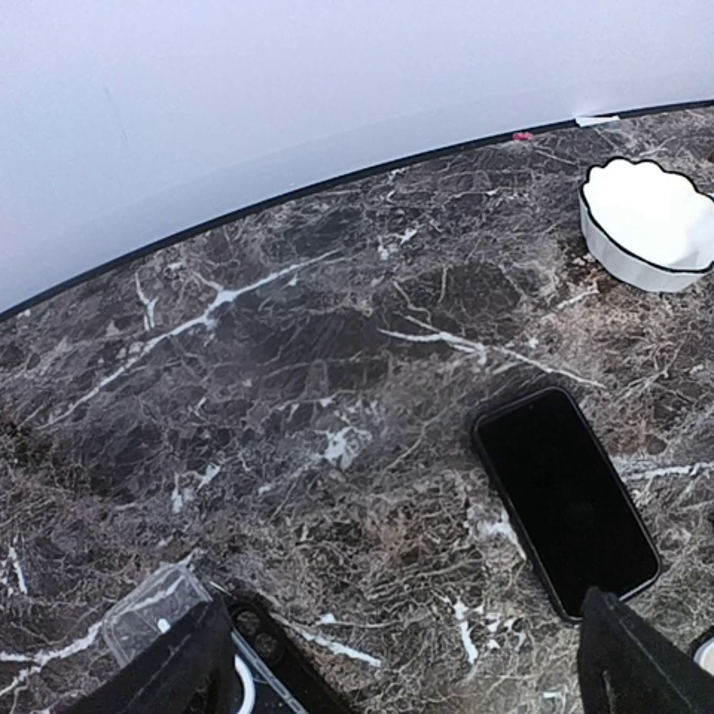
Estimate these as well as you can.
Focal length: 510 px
Question: Does reaching the white scalloped bowl at pixel (653, 231) mean moving the hand left or right? Reply in plain English.
Answer: Measured against the claw, the white scalloped bowl at pixel (653, 231) lies right.

Question: Q: how far are the fingertips from the black phone case at pixel (515, 405)? Reply in plain English.
Answer: The black phone case at pixel (515, 405) lies roughly 10.0 inches from the fingertips.

Question: Please estimate how far the white scalloped bowl at pixel (653, 231) lies ahead of the gripper tips along its pointing axis. Reply in plain English.
Answer: The remaining forward travel before the fingers are even with the white scalloped bowl at pixel (653, 231) is 14.3 inches.

Question: In the robot's wrist image, does the tool tip move up or down to aim at the white scalloped bowl at pixel (653, 231)? Reply in plain English.
Answer: To aim directly at the white scalloped bowl at pixel (653, 231), the end effector must shift, in its own camera frame, up.

